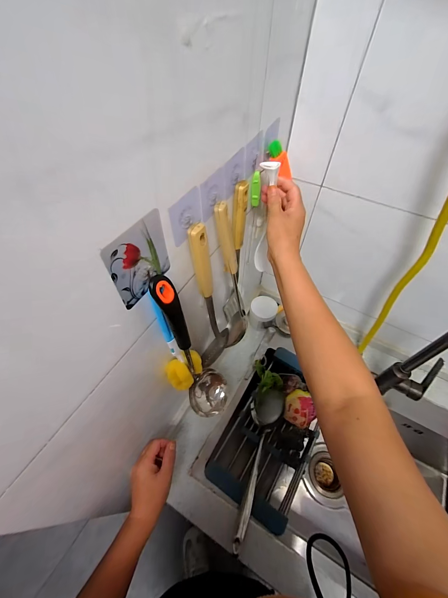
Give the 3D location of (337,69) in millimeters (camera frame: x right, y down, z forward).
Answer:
(176, -355, 404)

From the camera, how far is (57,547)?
104.4cm

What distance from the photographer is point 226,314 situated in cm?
60.8

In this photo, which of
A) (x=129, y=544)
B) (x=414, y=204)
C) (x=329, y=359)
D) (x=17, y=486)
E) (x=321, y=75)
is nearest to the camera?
(x=17, y=486)

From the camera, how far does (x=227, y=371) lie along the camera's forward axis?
0.708 m

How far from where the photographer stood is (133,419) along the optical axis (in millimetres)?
515

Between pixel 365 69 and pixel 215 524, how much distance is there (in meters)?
0.839

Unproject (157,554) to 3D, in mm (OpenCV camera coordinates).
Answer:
(-261, 1006, 1028)

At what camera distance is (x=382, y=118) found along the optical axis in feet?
1.381

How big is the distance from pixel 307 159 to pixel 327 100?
9.7 cm

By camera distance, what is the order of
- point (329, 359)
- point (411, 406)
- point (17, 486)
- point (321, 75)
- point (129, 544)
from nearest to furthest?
point (17, 486) → point (329, 359) → point (129, 544) → point (321, 75) → point (411, 406)

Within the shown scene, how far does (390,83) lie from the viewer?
38.8cm

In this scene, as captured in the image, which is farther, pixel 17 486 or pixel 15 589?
pixel 15 589

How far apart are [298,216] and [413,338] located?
22.09 inches

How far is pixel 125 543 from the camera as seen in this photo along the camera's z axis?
0.376 metres

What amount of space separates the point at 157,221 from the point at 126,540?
1.478 feet

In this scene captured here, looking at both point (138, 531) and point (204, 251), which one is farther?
point (138, 531)

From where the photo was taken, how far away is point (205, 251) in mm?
335

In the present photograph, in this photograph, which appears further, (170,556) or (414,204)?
(170,556)

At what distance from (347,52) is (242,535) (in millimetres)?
828

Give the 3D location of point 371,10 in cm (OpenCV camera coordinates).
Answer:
(19.6, -38.2, 34.6)

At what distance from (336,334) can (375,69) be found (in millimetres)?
395

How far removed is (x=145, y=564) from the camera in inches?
39.38
